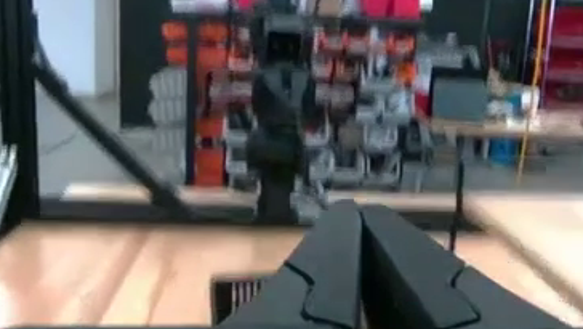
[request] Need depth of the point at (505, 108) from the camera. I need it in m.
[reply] It's roughly 2.500 meters from the lens.
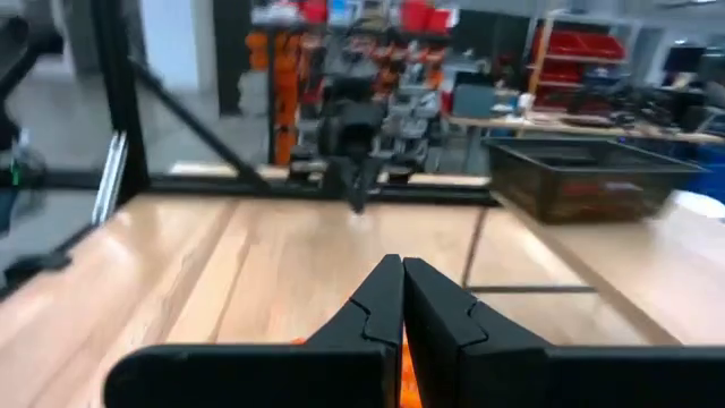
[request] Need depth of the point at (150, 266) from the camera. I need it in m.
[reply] It's roughly 0.456 meters from the lens.
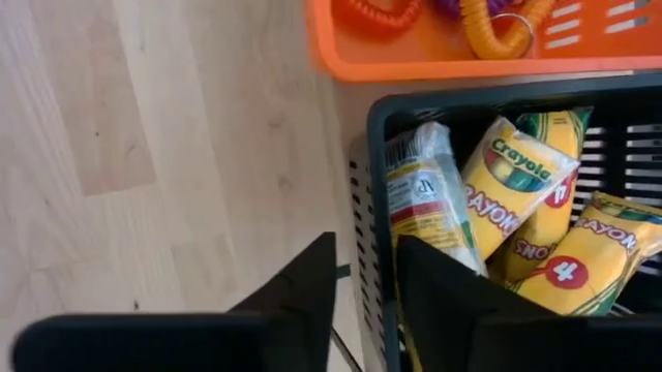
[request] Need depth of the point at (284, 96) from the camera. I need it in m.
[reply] It's roughly 0.282 meters from the lens.
